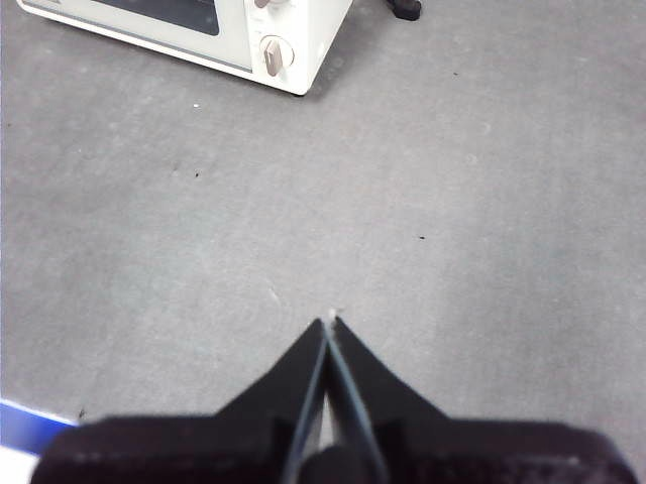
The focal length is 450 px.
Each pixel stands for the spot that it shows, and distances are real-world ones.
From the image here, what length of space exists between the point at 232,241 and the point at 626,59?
577mm

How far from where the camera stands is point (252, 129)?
518 millimetres

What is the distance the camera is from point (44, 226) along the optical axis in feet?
1.465

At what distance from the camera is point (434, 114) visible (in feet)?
1.800

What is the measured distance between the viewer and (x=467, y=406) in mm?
402

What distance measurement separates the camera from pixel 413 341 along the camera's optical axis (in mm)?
425

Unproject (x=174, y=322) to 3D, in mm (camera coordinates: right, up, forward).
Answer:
(-143, -75, 416)

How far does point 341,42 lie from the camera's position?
59.0 cm

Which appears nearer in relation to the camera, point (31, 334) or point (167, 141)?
point (31, 334)

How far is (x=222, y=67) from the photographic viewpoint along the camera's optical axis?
512 millimetres

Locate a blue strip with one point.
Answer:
(19,419)

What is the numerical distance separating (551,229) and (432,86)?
0.226 meters

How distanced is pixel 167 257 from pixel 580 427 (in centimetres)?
40.9

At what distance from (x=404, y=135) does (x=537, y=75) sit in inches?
8.28

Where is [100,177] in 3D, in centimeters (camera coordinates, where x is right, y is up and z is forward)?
(-24.0, 6.5, 47.5)

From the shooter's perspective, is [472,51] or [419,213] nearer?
[419,213]

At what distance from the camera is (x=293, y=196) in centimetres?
48.4

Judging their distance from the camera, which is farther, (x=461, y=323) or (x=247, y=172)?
(x=247, y=172)
